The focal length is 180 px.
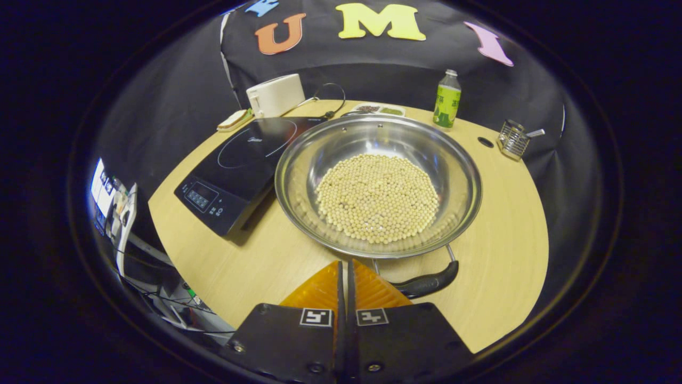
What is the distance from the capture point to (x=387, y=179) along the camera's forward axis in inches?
10.21

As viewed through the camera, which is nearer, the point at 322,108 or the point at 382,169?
the point at 382,169

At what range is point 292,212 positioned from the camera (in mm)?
173

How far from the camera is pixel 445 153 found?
236mm

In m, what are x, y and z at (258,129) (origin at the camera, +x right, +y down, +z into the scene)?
(-0.214, -0.192, 0.364)

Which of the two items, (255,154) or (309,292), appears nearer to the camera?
(309,292)

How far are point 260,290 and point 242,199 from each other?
0.14m

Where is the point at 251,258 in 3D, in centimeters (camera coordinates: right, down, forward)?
(-13.1, 10.2, 20.4)

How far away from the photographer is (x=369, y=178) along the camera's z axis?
0.26 metres

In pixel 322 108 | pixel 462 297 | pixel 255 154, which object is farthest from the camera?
pixel 322 108

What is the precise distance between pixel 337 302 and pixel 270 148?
1.004ft

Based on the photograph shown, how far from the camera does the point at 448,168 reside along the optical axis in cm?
22.9

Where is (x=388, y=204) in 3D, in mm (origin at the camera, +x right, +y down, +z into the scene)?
(64, 13, 233)

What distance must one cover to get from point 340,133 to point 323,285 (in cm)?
26.4

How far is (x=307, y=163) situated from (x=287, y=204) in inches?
4.07

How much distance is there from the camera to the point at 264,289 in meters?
0.17

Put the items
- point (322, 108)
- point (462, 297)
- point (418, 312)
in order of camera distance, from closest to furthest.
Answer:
point (418, 312) < point (462, 297) < point (322, 108)

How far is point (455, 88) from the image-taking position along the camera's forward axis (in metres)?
0.27

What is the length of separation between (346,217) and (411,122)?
8.55 inches

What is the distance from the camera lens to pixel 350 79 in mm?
570

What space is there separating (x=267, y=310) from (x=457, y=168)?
0.28 m

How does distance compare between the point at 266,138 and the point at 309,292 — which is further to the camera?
the point at 266,138

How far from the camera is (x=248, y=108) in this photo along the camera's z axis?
83.4cm
